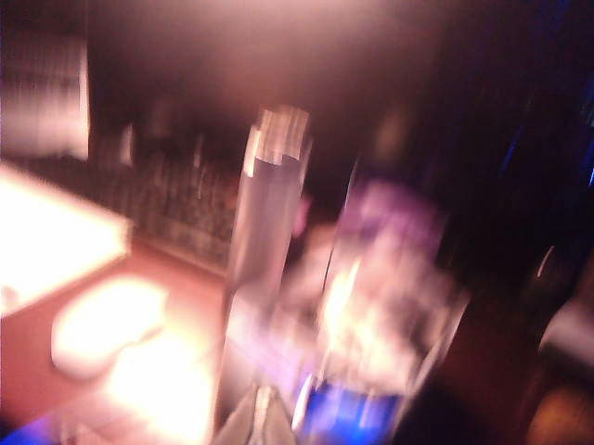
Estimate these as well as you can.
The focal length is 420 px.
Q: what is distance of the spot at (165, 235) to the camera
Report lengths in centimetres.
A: 60.6
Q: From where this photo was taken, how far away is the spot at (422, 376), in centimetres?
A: 35.6
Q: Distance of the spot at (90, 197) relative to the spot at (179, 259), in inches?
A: 7.5
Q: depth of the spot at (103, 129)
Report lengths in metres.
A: 0.835
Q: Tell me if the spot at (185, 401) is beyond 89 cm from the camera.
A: no
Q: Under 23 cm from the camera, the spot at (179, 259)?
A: no
